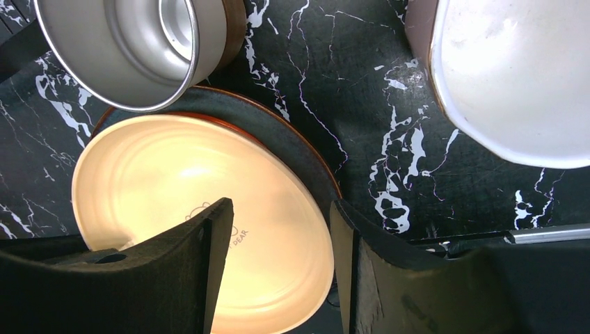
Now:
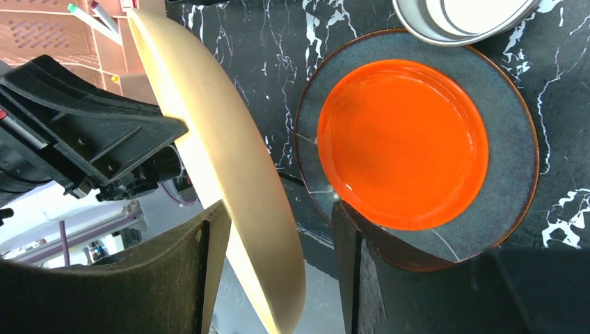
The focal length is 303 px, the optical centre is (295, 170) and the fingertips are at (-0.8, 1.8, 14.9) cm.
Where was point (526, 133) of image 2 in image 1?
[300, 143]
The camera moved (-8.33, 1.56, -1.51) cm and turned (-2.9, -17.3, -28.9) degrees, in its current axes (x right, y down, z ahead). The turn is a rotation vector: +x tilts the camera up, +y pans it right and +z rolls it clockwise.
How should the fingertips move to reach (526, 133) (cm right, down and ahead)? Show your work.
Same point in image 1: (300, 143)
Lens distortion: small
Corrected for the turn = (300, 143) rotated by (2.9, 17.3, 28.9) degrees = (409, 156)
Disparity in x = 409 − 526 = -117 px
Pixels from centre = 409 − 295 = 114 px
Depth = (focal length × move right − pixels from centre × move ahead) ÷ disparity = (303 × (-8.33) − 114 × (-1.51)) ÷ (-117) = (-2523.99 − (-172.14)) ÷ (-117) = -2351.85 ÷ (-117) = 20.1 cm
Right of the camera ≈ 15.5 cm
Down from the camera ≈ -2.5 cm
Offset = (right, down, depth) − fingertips = (15.5, -2.5, 20.1) − (-0.8, 1.8, 14.9) = (16.3, -4.3, 5.2) cm
Between the fingers? no
